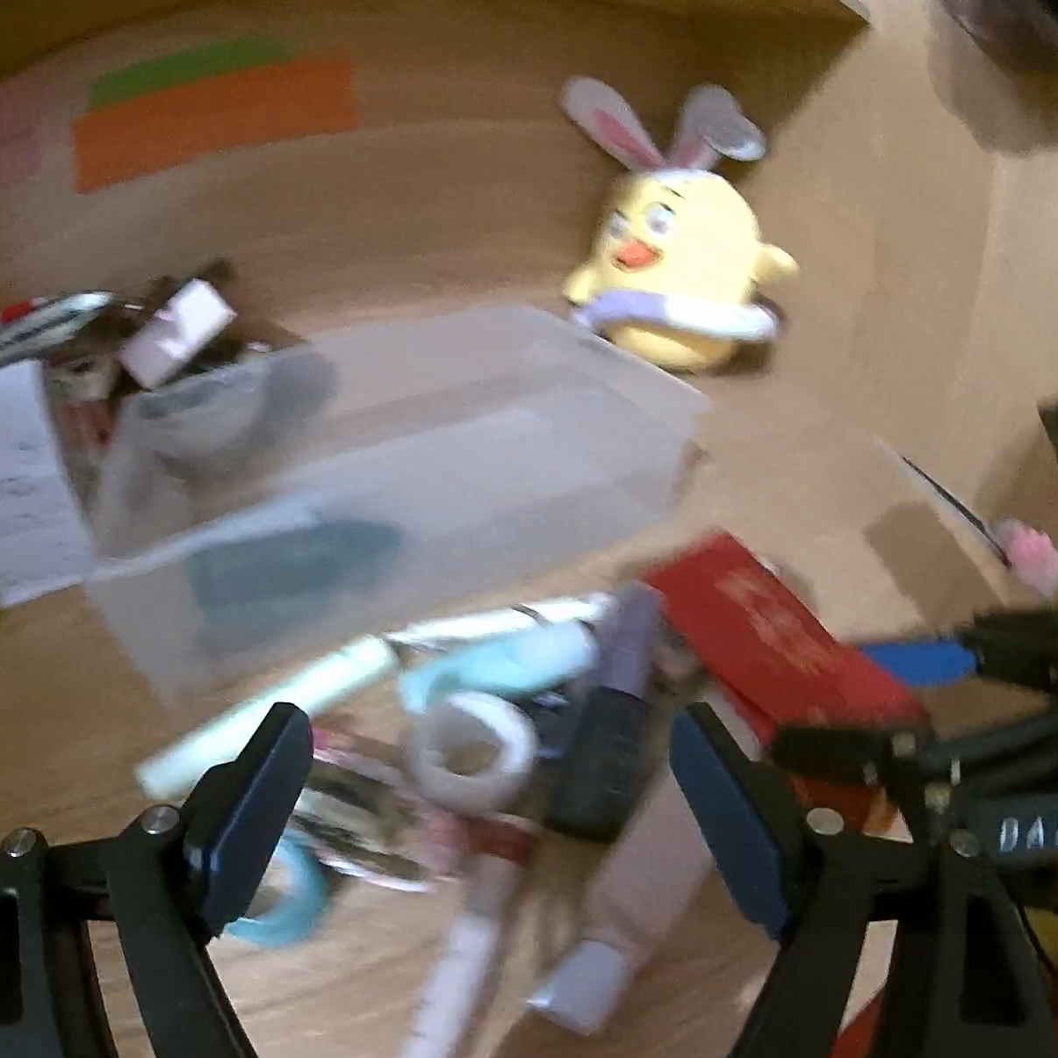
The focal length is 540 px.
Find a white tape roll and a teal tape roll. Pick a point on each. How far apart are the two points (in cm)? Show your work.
White tape roll: pixel (458, 723), depth: about 16.9 cm
Teal tape roll: pixel (298, 881), depth: about 13.0 cm
Difference across the image: about 6.1 cm
Depth difference = 16.9 - 13.0 = 3.9 cm
Straight-line distance = sqrt(difference across the image^2 + depth difference^2) = sqrt(6.1^2 + 3.9^2) = 7.2 cm
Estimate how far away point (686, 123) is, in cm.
33.3
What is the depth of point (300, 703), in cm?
18.4
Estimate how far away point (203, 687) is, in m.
0.195
